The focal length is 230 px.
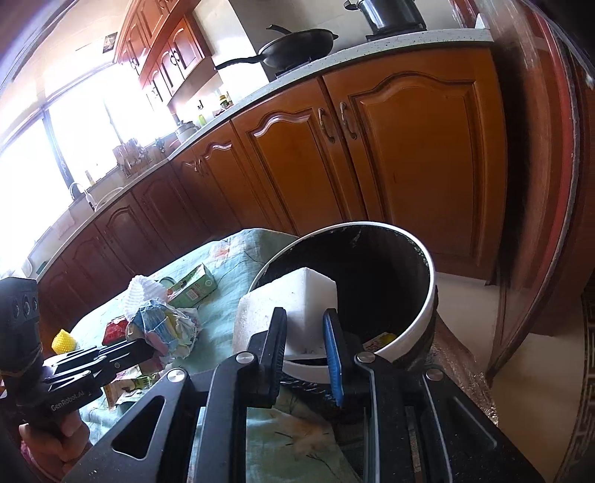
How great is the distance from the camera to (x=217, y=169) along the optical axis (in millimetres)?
1077

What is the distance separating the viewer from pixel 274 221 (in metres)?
1.093

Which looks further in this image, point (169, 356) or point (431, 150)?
point (431, 150)

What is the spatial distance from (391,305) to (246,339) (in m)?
0.238

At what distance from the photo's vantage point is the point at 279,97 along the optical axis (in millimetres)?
594

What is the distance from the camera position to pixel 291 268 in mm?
302

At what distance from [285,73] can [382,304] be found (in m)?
0.898

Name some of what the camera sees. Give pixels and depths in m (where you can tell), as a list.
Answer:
- bin (427,282)
- white foam block (293,304): 0.126 m

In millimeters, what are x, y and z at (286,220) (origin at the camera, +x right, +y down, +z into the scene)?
(-71, -155, 1036)

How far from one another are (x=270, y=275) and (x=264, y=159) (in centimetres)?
69.0

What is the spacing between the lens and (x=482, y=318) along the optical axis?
543mm

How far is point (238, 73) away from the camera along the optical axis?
0.891 m

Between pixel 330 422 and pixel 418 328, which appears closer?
pixel 418 328

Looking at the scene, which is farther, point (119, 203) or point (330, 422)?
point (119, 203)

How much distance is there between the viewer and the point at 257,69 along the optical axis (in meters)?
0.828

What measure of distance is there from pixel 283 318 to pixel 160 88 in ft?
7.054

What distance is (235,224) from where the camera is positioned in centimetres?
136.4

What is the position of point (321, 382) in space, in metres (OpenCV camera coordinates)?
(0.016, 0.104, 0.166)
